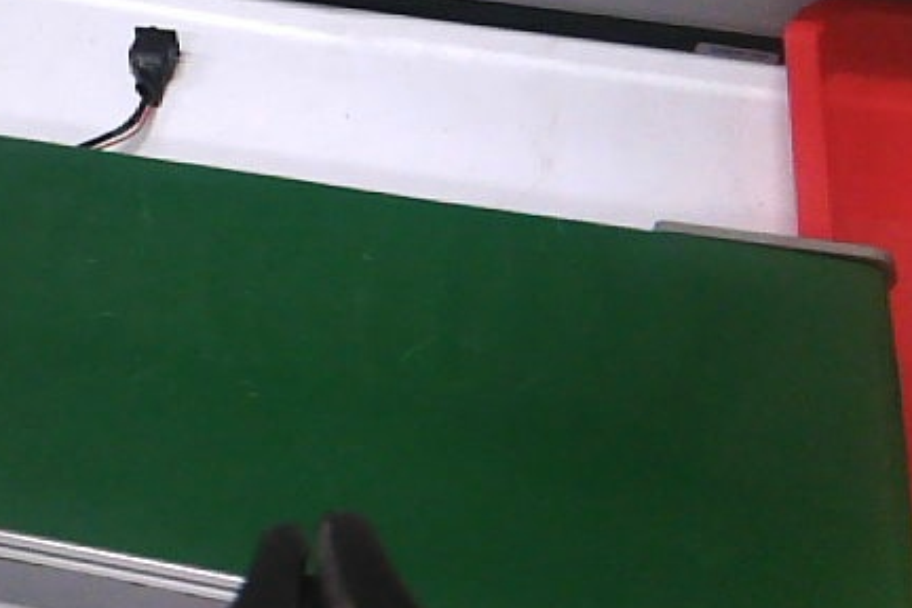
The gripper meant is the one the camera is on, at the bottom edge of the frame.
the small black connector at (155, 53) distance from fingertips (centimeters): 41.7
